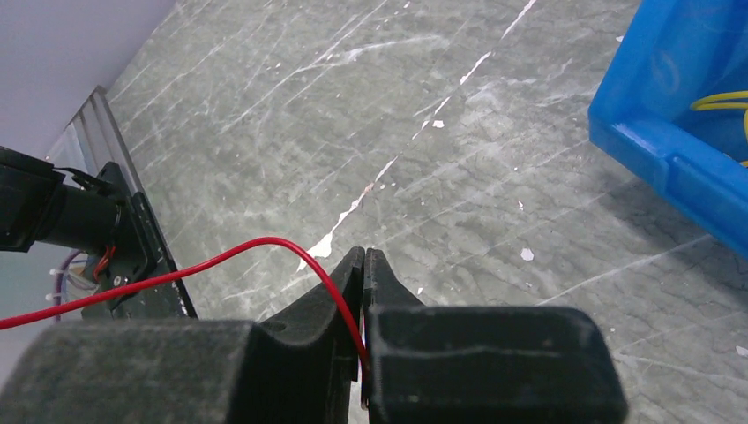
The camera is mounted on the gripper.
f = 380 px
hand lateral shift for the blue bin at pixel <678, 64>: 13.0 centimeters to the right
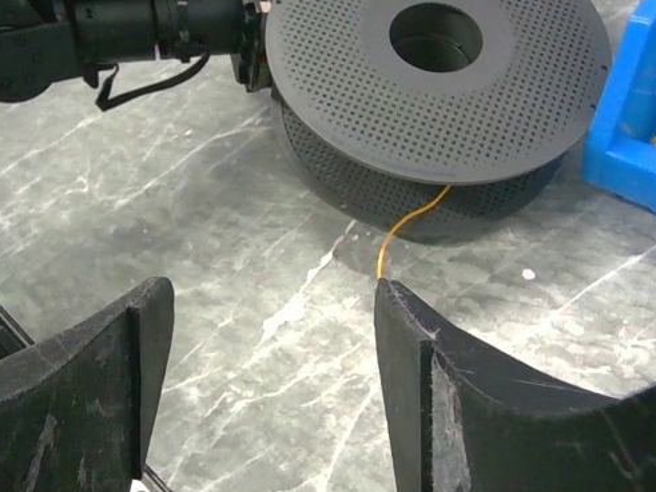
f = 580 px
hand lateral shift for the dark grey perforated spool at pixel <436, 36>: 9.3 centimeters to the right
